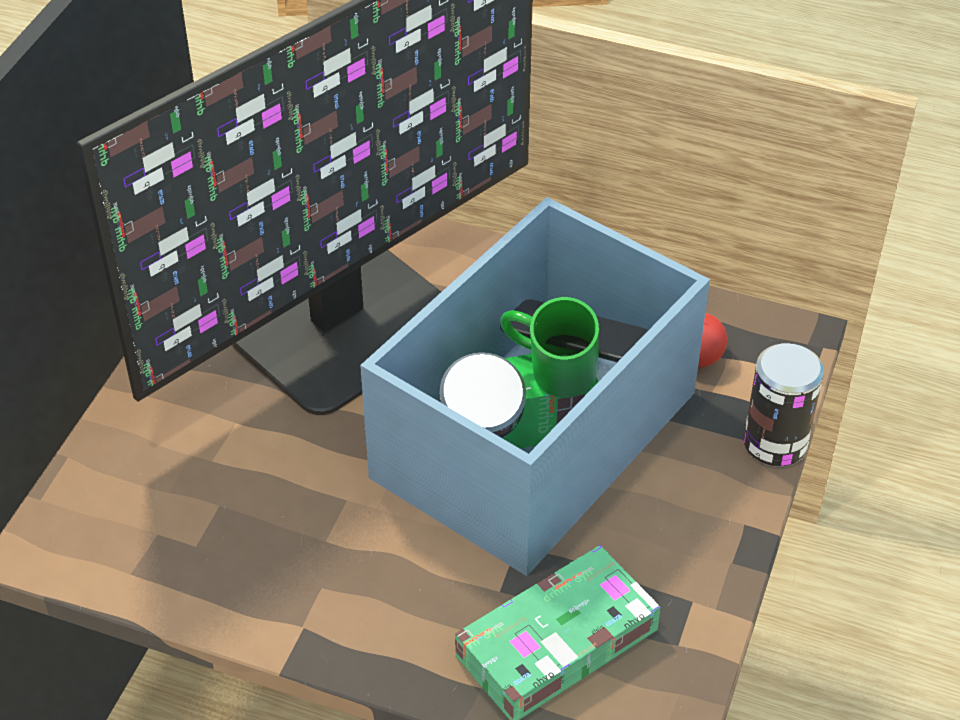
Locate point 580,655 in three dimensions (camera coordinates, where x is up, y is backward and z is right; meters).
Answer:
(-0.268, -1.562, 0.091)

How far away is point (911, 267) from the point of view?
284.6 cm

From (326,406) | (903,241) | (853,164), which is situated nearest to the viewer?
(326,406)

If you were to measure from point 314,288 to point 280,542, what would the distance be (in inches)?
10.92

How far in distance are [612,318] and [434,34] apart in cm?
35.6

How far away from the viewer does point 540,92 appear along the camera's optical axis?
6.883 feet

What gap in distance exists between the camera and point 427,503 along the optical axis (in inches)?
67.17

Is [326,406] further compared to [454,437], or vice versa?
[326,406]

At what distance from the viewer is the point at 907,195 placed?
296.7 centimetres

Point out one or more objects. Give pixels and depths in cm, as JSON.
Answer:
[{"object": "box", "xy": [556, 633], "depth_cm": 157.8}, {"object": "mug", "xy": [555, 323], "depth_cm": 170.4}]

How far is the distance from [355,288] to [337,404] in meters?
0.140

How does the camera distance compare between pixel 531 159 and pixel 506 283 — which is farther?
pixel 531 159

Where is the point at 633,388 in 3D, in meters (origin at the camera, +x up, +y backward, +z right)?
(-0.028, -1.671, 0.149)

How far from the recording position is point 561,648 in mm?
1567

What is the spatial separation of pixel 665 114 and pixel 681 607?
26.39 inches

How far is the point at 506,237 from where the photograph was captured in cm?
174.7

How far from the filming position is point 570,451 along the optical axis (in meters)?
1.610

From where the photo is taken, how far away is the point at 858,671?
2.315 meters
